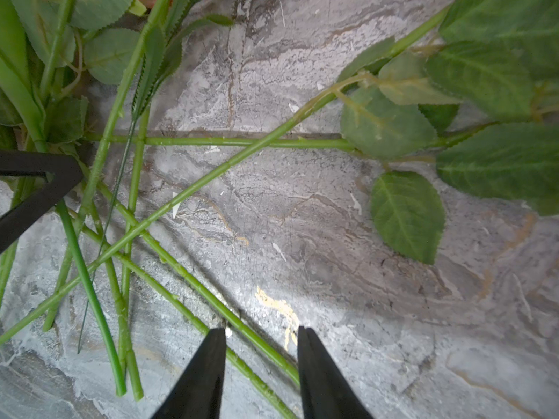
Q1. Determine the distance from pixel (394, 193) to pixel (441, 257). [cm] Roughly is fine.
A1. Approximately 4cm

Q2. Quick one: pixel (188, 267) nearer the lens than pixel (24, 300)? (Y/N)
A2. Y

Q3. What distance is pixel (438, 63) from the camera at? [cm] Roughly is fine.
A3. Approximately 13cm

